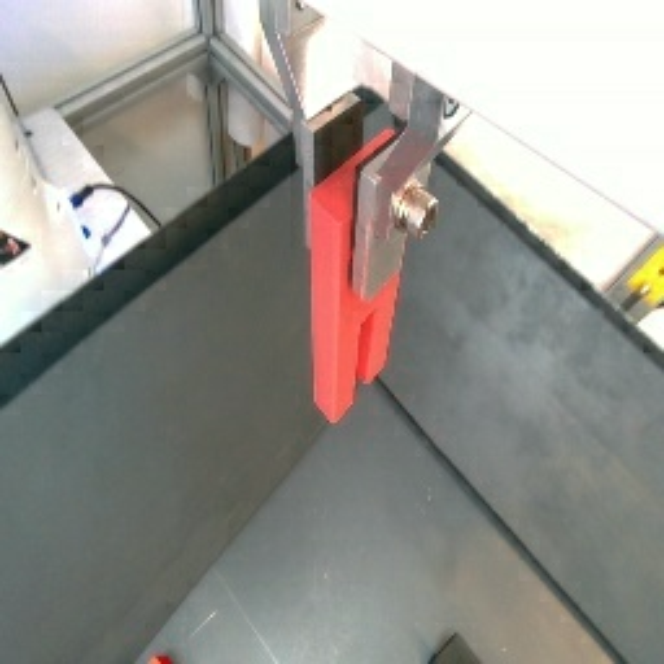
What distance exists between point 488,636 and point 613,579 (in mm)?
139

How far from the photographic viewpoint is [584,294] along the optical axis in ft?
1.448

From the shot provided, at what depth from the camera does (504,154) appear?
583mm

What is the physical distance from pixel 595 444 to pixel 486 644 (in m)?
0.196

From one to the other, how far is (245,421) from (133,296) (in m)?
0.140

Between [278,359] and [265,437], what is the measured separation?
6.4 cm

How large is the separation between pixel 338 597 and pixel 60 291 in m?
0.396

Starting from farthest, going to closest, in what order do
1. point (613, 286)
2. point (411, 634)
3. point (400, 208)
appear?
point (613, 286), point (411, 634), point (400, 208)

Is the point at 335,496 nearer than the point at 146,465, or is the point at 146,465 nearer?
the point at 146,465

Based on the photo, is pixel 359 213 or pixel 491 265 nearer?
pixel 359 213

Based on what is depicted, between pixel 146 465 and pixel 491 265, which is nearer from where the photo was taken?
pixel 146 465

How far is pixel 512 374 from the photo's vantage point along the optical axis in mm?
458

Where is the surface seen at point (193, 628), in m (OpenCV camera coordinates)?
(-0.127, 0.214, 0.390)

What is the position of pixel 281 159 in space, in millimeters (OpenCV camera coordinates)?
(-49, -152, 468)

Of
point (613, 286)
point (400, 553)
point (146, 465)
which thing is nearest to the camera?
point (146, 465)

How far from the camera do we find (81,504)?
32.7 centimetres

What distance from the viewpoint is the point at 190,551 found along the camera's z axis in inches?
15.43

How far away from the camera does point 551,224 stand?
0.557 m

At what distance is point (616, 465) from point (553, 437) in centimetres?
6.1

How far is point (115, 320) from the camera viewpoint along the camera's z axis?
328 mm

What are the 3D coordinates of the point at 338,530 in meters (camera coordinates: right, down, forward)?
(0.016, 0.161, 0.446)

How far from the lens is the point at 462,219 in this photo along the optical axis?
478mm

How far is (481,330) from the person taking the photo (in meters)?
0.470
